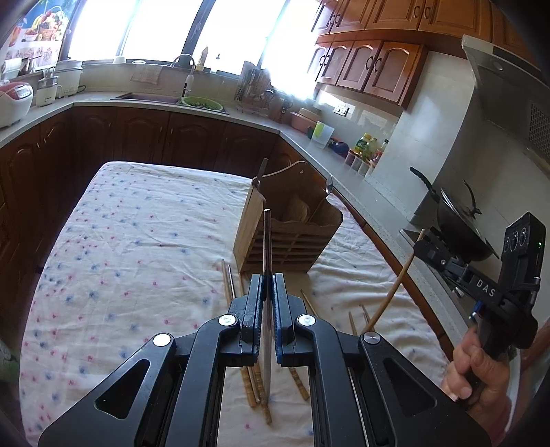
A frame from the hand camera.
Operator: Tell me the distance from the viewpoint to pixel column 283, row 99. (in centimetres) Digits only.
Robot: 151
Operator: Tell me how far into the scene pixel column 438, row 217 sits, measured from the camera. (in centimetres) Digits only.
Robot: 59
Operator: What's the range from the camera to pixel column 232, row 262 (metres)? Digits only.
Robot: 0.35
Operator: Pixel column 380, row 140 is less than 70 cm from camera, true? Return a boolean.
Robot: False
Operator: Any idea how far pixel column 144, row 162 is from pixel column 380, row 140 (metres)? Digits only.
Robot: 1.53
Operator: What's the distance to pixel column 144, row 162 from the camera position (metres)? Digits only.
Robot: 1.16
